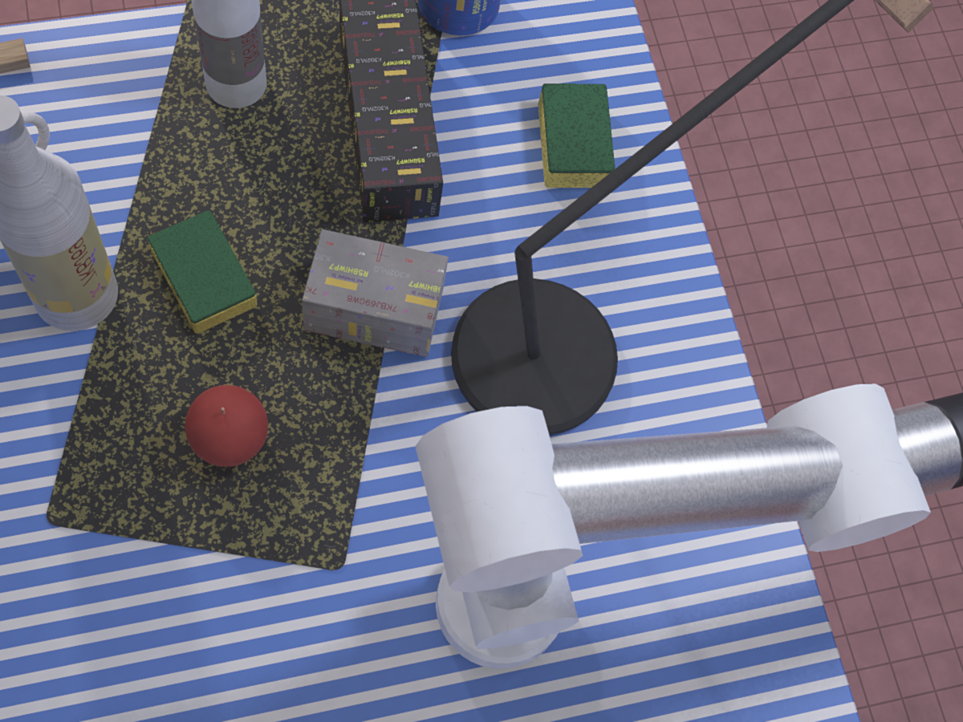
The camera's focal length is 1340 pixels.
Q: whats closer to the camera the sponge at [575, 134] or the spot at pixel [165, 609]
Tell me briefly.
A: The spot at pixel [165, 609], I think.
Q: checking depth order, the spot at pixel [891, 394] or the spot at pixel [112, 344] nearer the camera? Answer in a sentence.
A: Pretty sure it's the spot at pixel [112, 344].
Q: 0.6 meters: is the box at [374, 293] farther than that from the camera?
A: Yes
Q: Estimate depth: the bottle at [50, 230]. (in meters) Answer in a sentence.
A: It's 1.05 meters away.
